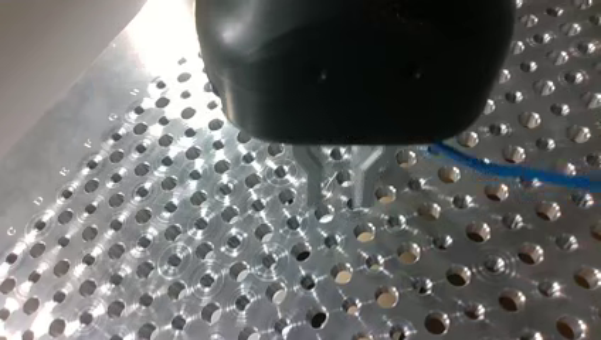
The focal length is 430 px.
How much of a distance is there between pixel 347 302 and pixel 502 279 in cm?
5.8

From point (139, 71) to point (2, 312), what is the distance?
148mm

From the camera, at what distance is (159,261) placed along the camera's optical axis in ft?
0.635

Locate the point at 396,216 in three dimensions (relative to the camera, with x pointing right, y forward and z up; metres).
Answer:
(0.038, 0.181, -0.014)

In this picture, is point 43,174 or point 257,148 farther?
point 43,174

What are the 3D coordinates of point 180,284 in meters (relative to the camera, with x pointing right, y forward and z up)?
(-0.054, 0.186, -0.043)

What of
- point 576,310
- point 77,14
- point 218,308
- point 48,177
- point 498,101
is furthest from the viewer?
point 77,14

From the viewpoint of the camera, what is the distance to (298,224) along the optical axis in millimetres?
189

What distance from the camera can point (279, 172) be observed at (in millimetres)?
205

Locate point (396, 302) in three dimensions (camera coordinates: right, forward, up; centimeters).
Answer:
(3.4, 16.4, -4.5)

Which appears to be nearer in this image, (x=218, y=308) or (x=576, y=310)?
(x=576, y=310)

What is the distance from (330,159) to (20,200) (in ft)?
0.548

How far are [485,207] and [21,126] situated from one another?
0.863 ft

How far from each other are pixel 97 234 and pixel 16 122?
113mm

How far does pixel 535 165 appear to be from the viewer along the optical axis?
0.586 feet

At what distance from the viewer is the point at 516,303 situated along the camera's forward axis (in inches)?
6.16

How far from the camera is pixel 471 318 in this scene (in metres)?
0.156

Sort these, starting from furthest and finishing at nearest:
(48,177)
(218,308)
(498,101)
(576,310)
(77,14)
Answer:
1. (77,14)
2. (48,177)
3. (498,101)
4. (218,308)
5. (576,310)

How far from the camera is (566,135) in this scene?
182 millimetres

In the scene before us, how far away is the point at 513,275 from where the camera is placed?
0.524 feet

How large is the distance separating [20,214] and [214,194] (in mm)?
107

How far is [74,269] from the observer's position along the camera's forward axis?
0.657 feet

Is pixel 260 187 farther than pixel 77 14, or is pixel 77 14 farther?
pixel 77 14
